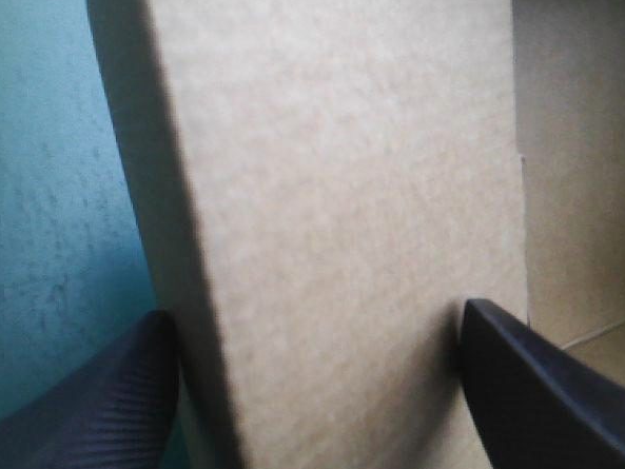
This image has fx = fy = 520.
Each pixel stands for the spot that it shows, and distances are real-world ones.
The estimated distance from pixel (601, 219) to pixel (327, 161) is 20.2 cm.
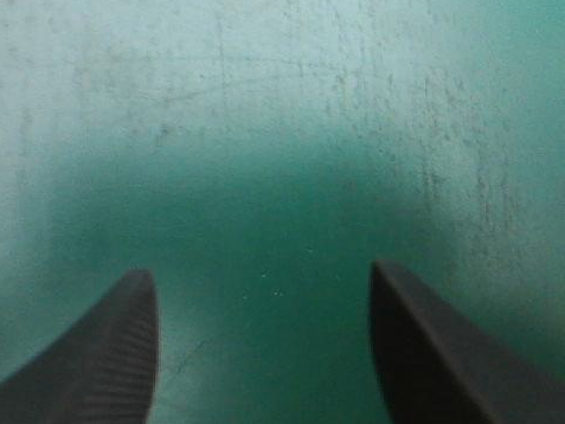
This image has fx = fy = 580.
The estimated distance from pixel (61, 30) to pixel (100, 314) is 17.7 cm.
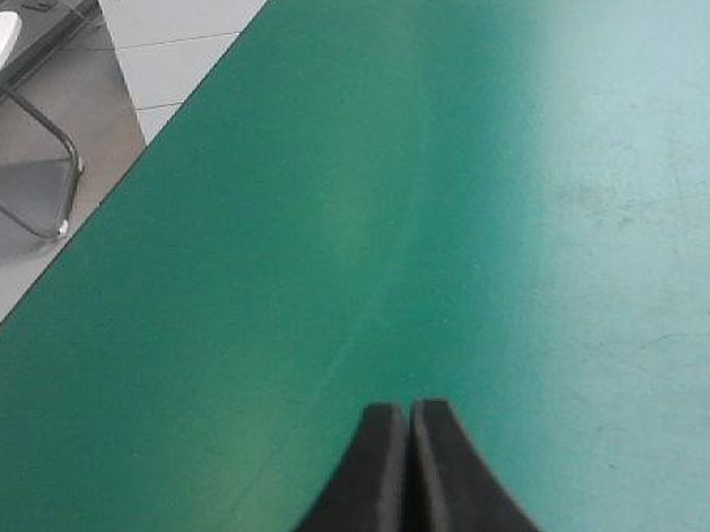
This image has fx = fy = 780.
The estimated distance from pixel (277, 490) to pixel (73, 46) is 266.5 cm.
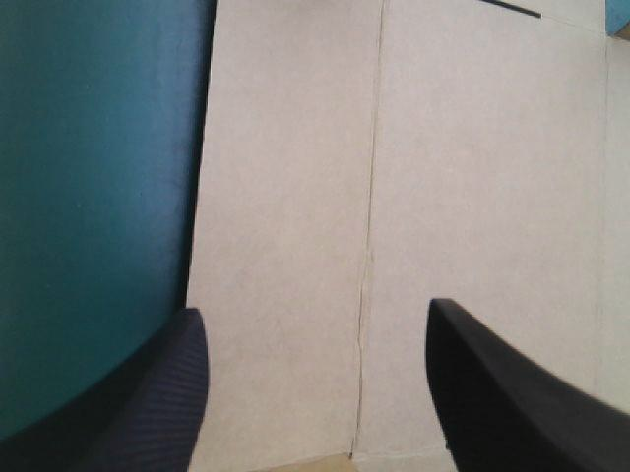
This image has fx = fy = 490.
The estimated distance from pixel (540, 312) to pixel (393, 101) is 17.2 cm.
